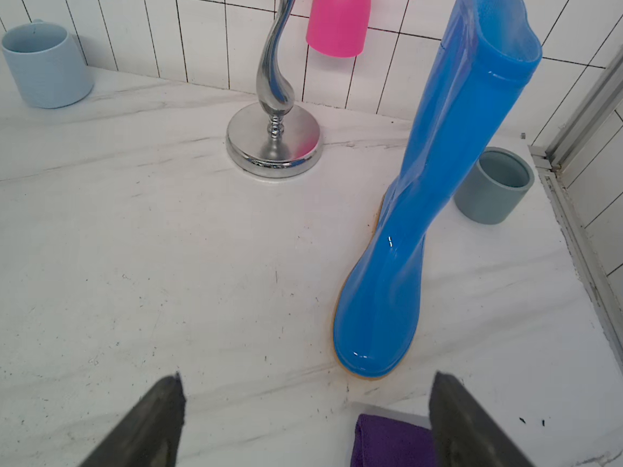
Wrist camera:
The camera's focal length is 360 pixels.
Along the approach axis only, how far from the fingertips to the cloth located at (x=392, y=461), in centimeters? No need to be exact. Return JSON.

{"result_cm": 10}

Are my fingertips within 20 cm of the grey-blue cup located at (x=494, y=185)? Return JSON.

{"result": false}

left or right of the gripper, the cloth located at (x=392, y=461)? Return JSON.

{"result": "right"}

